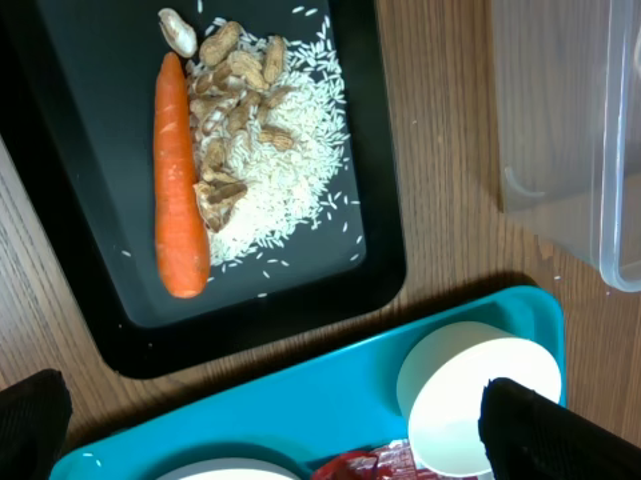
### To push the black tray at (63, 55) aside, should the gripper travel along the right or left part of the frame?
left

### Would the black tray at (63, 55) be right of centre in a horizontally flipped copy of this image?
yes

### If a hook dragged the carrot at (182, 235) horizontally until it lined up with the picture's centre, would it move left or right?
right

